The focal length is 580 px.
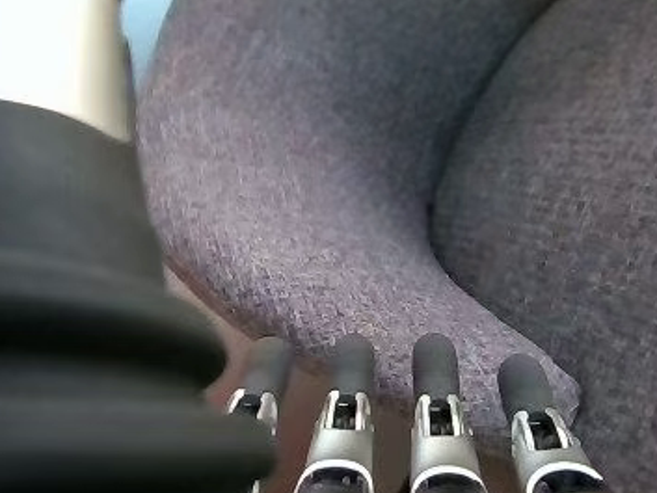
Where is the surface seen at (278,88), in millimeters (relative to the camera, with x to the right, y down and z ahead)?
(-60, -193, 706)

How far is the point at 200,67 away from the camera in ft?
2.307

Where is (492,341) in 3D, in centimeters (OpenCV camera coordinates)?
(12.5, 7.2, 43.6)

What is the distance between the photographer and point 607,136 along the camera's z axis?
1.673ft

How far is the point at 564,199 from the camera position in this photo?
1.703ft

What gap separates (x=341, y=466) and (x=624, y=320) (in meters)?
0.369

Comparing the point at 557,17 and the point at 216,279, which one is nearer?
the point at 216,279

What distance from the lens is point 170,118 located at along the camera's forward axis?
2.137ft

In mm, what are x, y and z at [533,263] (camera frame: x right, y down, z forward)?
(187, 14, 520)

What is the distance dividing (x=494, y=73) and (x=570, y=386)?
481 mm

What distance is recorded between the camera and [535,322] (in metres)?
0.490

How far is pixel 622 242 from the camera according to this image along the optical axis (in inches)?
17.49

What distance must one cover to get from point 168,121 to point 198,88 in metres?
0.066

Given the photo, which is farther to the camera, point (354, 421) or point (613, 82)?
point (613, 82)

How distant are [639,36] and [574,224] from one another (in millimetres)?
204

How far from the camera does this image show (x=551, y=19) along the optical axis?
27.33 inches

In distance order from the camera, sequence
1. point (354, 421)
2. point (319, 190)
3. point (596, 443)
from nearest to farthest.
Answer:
1. point (354, 421)
2. point (596, 443)
3. point (319, 190)

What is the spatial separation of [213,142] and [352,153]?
0.168 m

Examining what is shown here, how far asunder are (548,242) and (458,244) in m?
0.134

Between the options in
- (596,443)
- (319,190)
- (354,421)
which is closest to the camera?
(354,421)

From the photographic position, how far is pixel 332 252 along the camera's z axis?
0.505 metres

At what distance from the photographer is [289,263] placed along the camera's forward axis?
454 mm

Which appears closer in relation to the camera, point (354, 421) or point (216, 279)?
point (354, 421)
